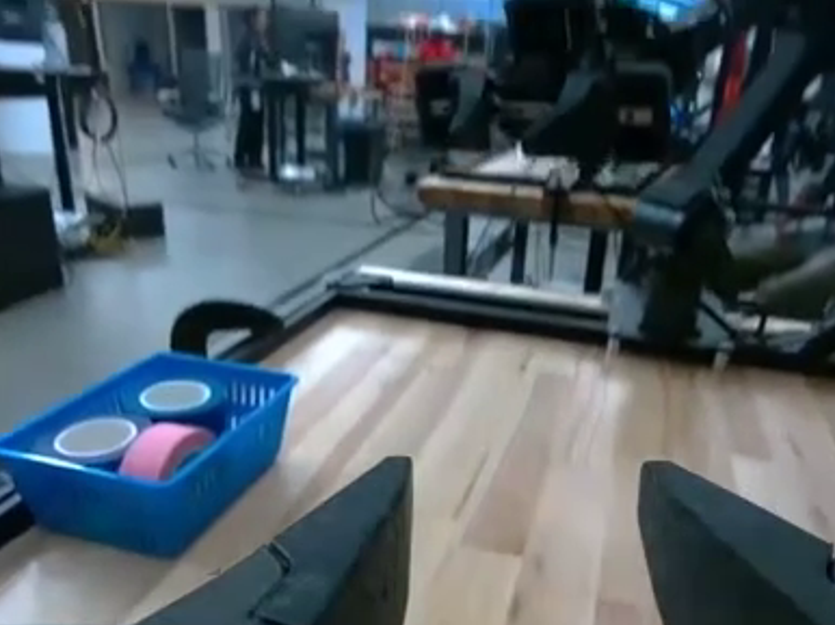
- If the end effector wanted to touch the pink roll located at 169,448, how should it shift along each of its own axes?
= 16.9 cm left, 10.4 cm down, 24.1 cm forward.
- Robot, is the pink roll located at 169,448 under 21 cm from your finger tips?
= No.
